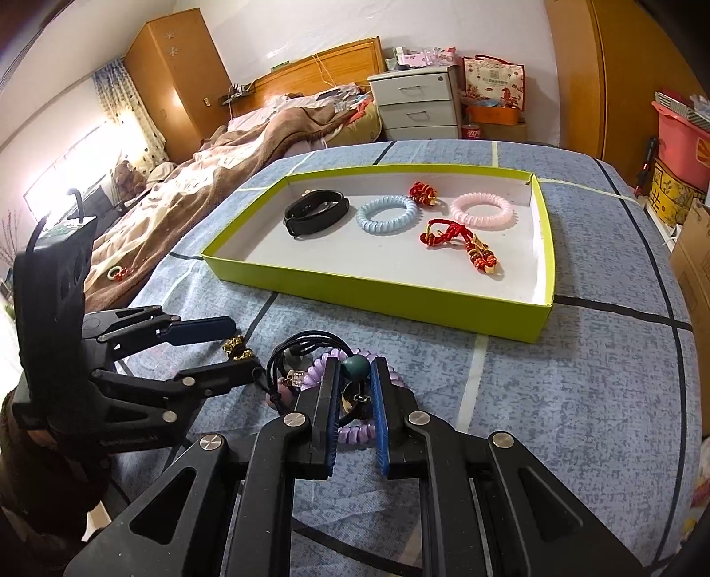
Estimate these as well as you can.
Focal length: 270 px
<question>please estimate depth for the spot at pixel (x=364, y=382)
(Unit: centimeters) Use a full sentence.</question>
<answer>The spot at pixel (x=364, y=382) appears at a camera distance of 11.4 centimeters.</answer>
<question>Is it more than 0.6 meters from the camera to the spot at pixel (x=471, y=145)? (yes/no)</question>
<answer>no</answer>
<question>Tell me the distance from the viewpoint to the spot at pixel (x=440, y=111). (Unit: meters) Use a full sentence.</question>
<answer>Along the camera's viewing axis, the spot at pixel (x=440, y=111) is 1.017 meters out.</answer>
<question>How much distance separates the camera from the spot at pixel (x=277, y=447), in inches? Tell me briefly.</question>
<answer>The spot at pixel (x=277, y=447) sits 2.4 inches from the camera.</answer>
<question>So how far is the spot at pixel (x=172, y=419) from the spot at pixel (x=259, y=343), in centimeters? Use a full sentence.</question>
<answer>The real-world distance between the spot at pixel (x=172, y=419) and the spot at pixel (x=259, y=343) is approximately 8.8 centimeters.</answer>
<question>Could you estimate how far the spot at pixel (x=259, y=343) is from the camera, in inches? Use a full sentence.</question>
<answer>The spot at pixel (x=259, y=343) has a depth from the camera of 7.1 inches.</answer>
